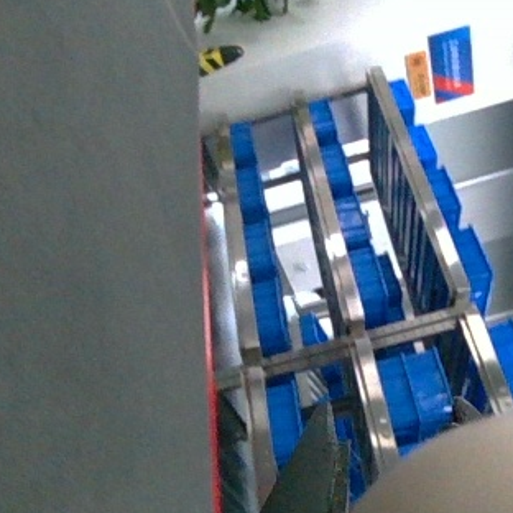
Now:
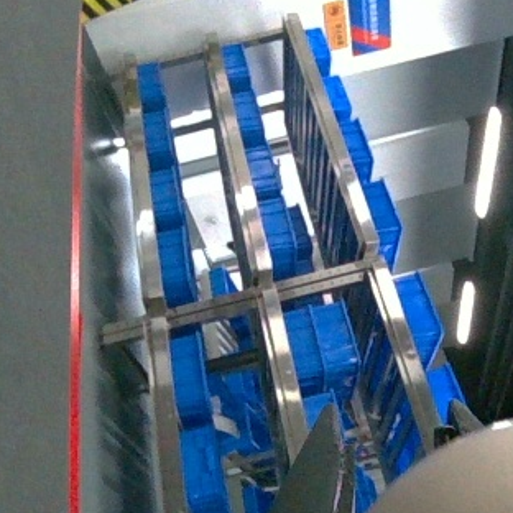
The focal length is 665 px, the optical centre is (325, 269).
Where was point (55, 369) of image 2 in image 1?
[197, 435]
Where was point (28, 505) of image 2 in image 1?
out of view
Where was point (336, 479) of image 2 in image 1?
on the gripper
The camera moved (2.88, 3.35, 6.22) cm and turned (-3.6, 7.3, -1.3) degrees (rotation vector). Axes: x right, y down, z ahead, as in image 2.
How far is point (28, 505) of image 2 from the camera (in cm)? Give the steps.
Match in image 1: out of view, so can't triangulate
Estimated depth ≈ 50.1 cm
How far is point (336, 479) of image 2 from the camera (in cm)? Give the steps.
Match in image 1: it moves with the camera, so can't triangulate
Estimated depth ≈ 9.0 cm
